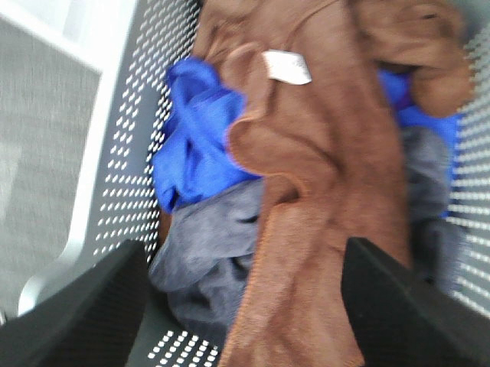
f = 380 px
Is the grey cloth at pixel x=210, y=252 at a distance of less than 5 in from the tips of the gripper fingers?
No
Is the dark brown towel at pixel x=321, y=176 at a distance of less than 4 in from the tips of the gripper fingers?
No
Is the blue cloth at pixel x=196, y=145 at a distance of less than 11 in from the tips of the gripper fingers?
Yes
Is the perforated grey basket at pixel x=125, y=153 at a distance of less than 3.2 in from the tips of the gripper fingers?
No
